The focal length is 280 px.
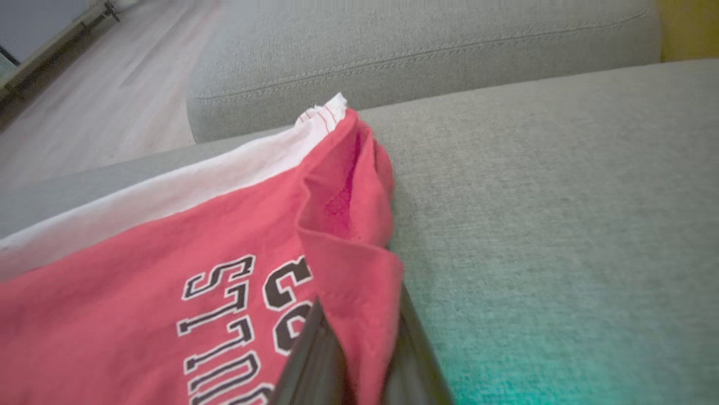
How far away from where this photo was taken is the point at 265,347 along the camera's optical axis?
0.085 metres

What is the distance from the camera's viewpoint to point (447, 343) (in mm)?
85

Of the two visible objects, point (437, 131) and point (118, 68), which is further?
point (118, 68)

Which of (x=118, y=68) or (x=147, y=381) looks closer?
(x=147, y=381)

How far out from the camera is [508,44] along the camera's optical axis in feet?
0.835

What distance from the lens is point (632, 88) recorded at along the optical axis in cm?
14.7

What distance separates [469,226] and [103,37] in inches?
115.05

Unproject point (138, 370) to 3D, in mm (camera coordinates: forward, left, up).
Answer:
(88, 72, -47)

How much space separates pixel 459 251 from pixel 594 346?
0.047m

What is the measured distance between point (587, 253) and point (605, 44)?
286mm

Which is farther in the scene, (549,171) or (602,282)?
(549,171)

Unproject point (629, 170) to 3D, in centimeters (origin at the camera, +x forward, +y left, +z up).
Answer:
(10.9, -11.0, 2.3)

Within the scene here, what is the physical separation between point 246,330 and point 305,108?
26.6cm

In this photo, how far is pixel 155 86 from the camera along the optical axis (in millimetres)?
1173

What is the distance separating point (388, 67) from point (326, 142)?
0.196 m

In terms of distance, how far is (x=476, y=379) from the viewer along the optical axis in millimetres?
78

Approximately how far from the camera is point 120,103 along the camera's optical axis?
1163mm

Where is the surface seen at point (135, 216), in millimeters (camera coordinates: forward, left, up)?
(131, 108, 4)

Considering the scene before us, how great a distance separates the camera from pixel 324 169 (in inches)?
4.50

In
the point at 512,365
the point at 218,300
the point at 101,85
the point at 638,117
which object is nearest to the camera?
the point at 512,365

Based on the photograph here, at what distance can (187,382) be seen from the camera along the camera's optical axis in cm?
8.3

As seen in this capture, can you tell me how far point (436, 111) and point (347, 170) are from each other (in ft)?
0.265

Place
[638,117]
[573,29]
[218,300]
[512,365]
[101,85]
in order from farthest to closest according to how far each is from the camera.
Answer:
1. [101,85]
2. [573,29]
3. [638,117]
4. [218,300]
5. [512,365]
